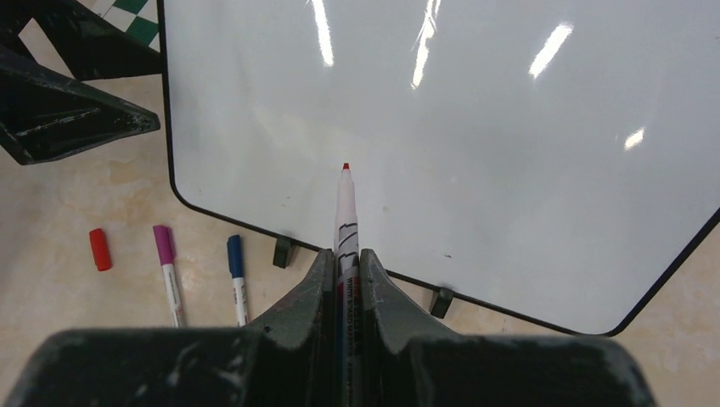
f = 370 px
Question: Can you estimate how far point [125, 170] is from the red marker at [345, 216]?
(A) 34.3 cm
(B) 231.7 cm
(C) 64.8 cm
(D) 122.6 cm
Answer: A

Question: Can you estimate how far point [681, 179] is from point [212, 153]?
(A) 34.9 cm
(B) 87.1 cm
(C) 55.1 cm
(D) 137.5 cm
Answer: A

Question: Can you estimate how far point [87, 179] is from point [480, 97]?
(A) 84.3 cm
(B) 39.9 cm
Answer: B

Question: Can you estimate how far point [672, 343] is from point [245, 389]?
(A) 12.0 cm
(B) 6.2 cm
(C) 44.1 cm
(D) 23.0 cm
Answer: C

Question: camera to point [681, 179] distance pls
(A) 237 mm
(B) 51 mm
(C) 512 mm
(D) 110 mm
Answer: A

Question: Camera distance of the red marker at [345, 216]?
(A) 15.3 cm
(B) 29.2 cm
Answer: A

